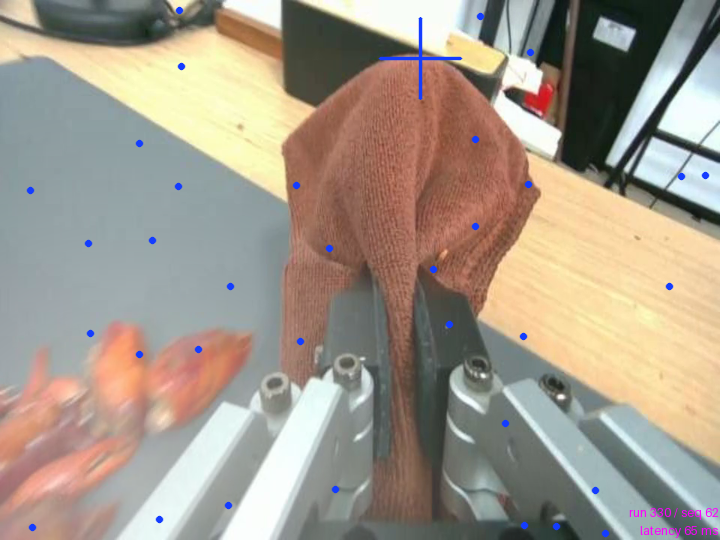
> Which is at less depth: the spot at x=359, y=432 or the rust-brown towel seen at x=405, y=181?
the spot at x=359, y=432
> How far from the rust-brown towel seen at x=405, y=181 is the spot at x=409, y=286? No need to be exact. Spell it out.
one inch
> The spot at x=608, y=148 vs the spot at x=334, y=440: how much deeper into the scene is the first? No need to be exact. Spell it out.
seventy-six inches
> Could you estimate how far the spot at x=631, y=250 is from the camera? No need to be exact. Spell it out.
thirteen inches
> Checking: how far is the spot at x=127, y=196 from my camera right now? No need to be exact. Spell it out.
eleven inches
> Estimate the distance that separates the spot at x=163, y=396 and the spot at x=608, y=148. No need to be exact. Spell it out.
ninety-five inches
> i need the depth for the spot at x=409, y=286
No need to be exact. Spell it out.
four inches
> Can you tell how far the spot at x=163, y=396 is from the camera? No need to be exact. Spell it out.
seven inches
